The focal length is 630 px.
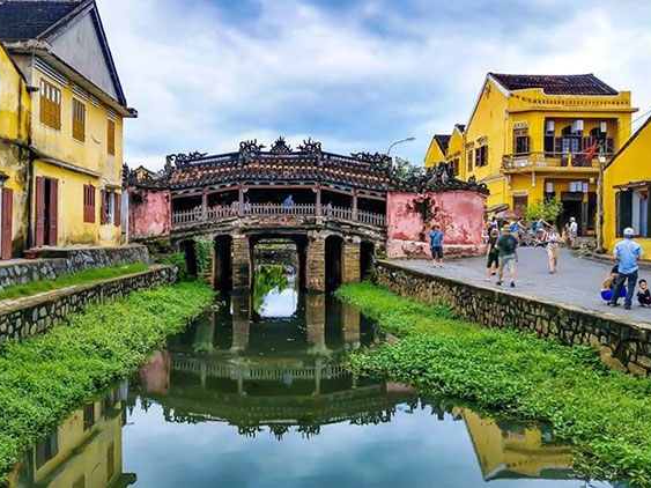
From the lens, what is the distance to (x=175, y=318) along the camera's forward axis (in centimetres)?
1610

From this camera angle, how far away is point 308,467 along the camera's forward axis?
6701 mm

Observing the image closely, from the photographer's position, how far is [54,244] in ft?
51.0

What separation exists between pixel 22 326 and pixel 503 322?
840cm

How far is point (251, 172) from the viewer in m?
25.6

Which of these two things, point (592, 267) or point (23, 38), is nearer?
point (23, 38)

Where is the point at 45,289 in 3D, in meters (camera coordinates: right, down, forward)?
(-5.32, 0.87, 11.69)

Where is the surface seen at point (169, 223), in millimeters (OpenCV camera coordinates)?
(-6303, -816, 25134)

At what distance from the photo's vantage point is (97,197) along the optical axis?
738 inches

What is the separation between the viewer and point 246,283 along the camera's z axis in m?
25.9

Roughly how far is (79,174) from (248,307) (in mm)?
7408

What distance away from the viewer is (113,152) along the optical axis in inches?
801

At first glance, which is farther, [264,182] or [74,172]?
[264,182]

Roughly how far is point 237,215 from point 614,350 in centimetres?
1855

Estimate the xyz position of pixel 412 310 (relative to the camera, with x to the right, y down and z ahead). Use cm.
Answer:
(226, 174, 1672)

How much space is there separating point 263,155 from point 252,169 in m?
1.16

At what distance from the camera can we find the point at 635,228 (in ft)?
64.5

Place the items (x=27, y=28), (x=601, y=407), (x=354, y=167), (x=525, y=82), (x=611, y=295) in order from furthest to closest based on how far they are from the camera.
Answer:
(x=525, y=82) > (x=354, y=167) > (x=27, y=28) > (x=611, y=295) > (x=601, y=407)

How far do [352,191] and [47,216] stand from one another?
527 inches

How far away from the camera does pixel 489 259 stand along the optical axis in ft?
49.9

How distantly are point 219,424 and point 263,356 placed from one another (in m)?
4.50

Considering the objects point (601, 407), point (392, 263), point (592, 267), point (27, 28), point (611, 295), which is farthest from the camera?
point (392, 263)
